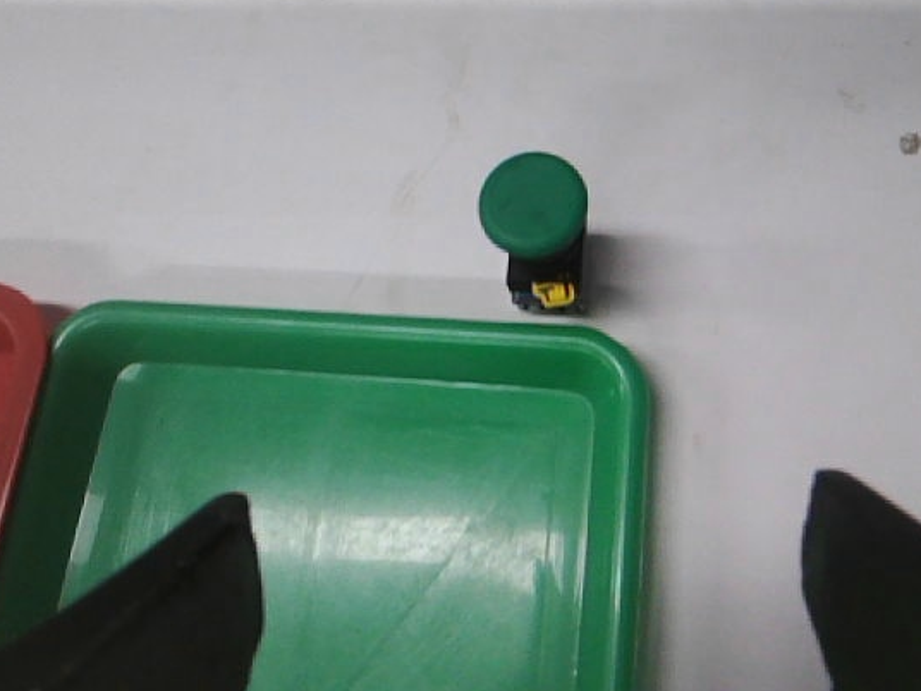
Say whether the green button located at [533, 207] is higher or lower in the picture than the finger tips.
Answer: The green button located at [533, 207] is higher in the picture.
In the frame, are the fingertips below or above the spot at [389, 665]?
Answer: The fingertips appear above the spot at [389, 665] in the frame.
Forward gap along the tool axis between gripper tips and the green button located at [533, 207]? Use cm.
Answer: I'd say 19.2 centimetres.
